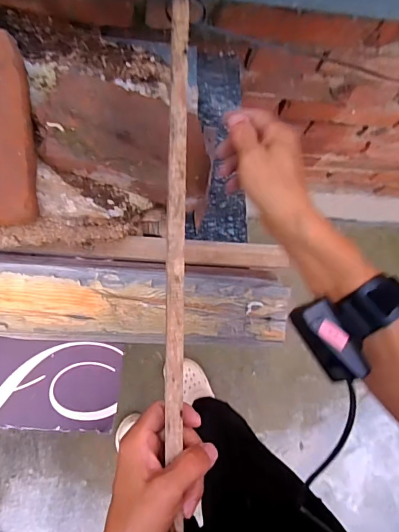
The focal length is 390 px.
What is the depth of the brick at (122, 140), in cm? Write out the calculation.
Edge pixels: (34, 110), (209, 169)
Physical span ≈ 22.8 cm
Span in the image = sqrt((209 - 34)^2 + (169 - 110)^2) = 185 px
Depth = focal length * physical span / span in the image = 390 * 22.8 / 185 = 48.1 cm
